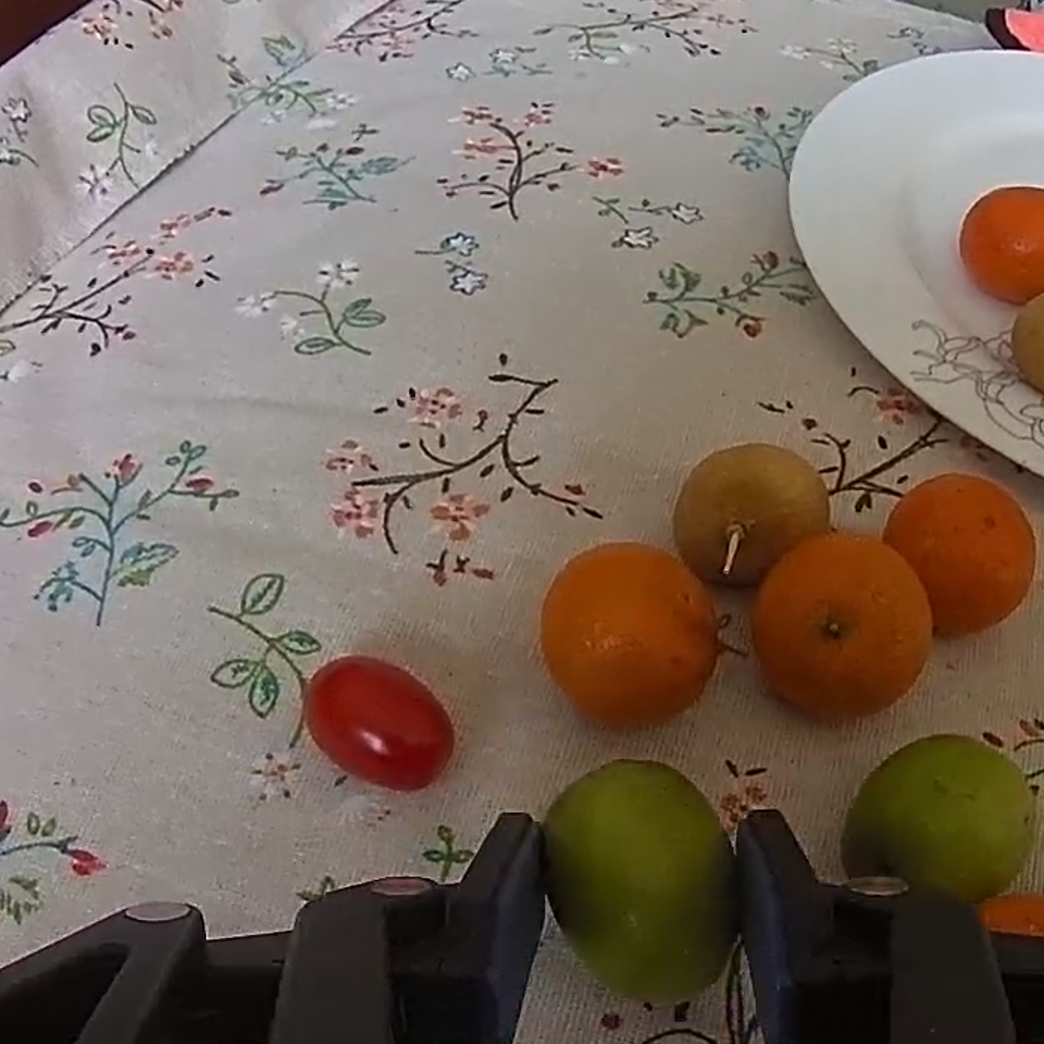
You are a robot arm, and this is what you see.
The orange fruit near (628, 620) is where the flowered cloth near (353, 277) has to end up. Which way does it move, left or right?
Right
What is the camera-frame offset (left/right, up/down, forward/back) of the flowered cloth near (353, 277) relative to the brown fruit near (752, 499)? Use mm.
93 mm to the left / 60 mm up / 60 mm forward
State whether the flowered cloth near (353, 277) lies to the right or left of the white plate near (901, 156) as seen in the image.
Left
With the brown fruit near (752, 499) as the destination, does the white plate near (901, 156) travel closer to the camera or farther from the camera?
Closer
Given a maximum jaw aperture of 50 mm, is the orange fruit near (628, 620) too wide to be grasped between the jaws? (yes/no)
No
